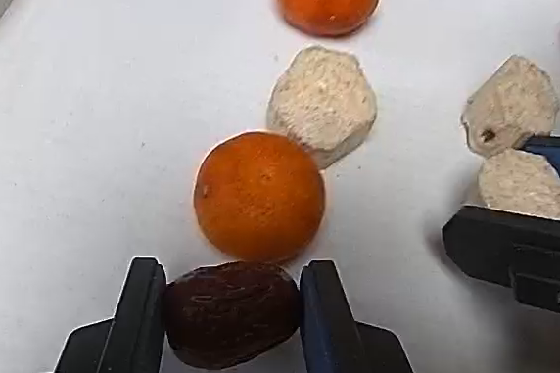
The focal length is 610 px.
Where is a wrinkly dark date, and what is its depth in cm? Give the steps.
Pixel: (234, 311)
Edges: (224, 264), (241, 363)
Size in the image = √((241 - 224)² + (363 - 264)²) = 100 px
Actual size ≈ 2.0 cm
Depth = focal length × actual size / size in the image = 610 × 2.0 / 100 = 12.2 cm
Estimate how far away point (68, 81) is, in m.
0.17
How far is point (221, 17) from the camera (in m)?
0.19
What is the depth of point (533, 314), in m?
0.14
